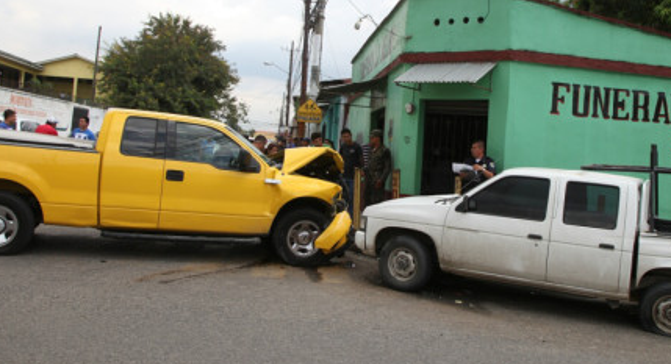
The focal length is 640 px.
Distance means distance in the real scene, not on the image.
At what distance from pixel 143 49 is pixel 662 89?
3421 centimetres

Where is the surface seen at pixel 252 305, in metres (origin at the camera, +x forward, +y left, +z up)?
(6.24, 0.80, -1.20)

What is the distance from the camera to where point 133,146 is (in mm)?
8033

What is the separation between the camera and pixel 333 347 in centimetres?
505

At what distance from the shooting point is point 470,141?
38.9 ft

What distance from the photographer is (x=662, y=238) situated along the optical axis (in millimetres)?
6395

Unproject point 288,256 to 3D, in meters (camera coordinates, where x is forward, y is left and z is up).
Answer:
(8.34, 0.60, -0.98)

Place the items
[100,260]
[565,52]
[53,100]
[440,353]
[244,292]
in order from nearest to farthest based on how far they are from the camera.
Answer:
[440,353] < [244,292] < [100,260] < [565,52] < [53,100]

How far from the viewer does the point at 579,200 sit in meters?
6.70

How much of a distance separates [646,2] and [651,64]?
727 cm

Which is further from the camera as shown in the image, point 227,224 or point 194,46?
point 194,46

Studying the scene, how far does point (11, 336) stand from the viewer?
16.0ft

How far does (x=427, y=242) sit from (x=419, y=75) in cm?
447

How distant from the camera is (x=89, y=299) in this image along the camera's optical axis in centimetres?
611

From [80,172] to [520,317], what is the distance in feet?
17.6

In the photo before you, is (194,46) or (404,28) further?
(194,46)

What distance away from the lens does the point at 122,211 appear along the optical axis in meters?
7.92

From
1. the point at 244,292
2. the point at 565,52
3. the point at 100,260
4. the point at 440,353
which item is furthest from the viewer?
the point at 565,52

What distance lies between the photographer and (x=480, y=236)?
277 inches

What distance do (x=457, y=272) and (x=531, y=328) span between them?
1255mm

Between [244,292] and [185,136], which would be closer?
[244,292]

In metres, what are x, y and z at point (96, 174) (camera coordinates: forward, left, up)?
(7.86, 2.85, 0.09)

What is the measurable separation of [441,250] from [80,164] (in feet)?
14.5
